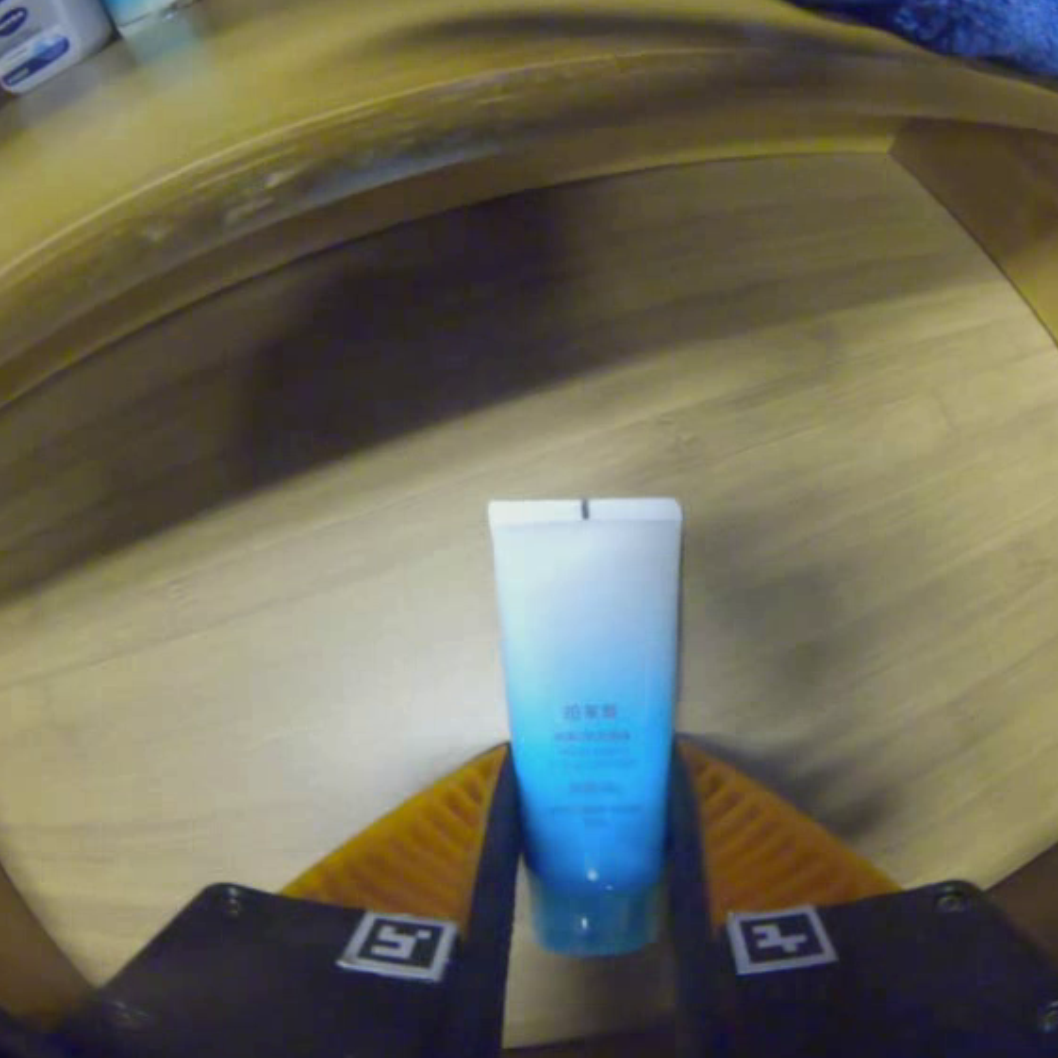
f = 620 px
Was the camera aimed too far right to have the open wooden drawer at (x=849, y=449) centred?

No.

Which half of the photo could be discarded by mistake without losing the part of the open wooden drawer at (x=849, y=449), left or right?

Left.

